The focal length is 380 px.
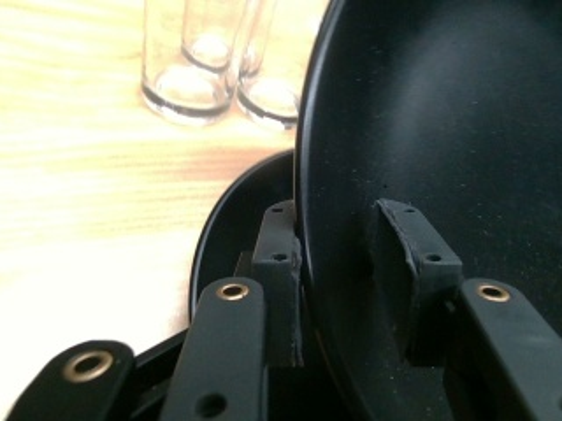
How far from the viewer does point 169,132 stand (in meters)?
0.23

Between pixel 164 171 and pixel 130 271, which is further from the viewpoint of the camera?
pixel 164 171

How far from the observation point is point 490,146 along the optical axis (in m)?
0.15

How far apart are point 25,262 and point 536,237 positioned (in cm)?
21.1

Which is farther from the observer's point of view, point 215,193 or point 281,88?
point 281,88

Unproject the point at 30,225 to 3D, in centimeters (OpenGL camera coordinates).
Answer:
(-10.4, -0.6, -16.5)

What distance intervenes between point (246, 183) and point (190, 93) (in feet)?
0.31

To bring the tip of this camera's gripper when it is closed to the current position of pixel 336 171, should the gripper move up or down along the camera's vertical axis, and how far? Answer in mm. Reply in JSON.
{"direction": "up", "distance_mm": 19}

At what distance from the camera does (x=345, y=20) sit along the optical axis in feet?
0.33

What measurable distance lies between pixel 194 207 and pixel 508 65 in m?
0.16

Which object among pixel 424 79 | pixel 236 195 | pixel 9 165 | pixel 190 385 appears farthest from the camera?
pixel 9 165

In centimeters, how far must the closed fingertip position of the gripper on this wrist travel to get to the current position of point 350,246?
0.7

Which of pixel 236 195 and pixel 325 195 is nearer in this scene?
pixel 325 195

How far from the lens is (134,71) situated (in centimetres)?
26.7

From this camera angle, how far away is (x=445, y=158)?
0.472 ft

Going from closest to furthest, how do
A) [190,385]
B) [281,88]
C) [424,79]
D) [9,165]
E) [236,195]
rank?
[190,385], [424,79], [236,195], [9,165], [281,88]

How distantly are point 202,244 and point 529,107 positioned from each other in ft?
0.49

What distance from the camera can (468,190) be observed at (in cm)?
14.9

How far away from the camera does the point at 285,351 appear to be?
0.08 metres

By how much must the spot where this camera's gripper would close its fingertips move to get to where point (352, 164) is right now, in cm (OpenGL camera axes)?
(0.5, 2.2, -0.1)

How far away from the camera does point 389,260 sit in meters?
0.09

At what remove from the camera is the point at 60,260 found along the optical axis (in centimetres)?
15.8

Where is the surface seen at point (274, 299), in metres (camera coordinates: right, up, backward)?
(-0.001, -0.018, -0.078)

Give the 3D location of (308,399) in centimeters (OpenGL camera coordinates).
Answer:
(0.8, -5.3, -10.7)

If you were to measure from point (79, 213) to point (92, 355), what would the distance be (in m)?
0.13

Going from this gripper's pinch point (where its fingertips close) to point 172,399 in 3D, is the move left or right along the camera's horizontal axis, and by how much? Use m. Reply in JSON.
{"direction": "left", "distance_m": 0.030}

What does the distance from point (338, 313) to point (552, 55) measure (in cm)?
15.4
